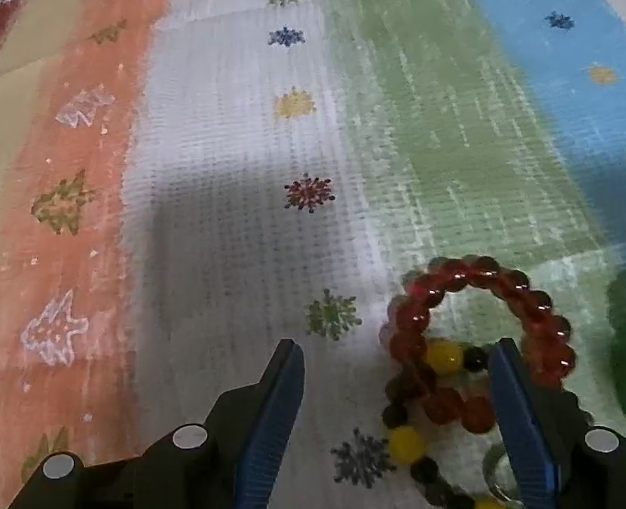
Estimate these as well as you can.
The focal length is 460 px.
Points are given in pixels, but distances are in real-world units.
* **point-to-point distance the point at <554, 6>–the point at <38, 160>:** 365 millimeters
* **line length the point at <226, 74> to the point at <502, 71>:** 162 millimeters
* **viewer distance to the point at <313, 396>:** 168 millimeters
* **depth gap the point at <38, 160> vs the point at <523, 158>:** 32 millimeters
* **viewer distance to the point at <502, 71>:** 239 millimeters
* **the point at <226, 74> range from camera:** 254 millimeters
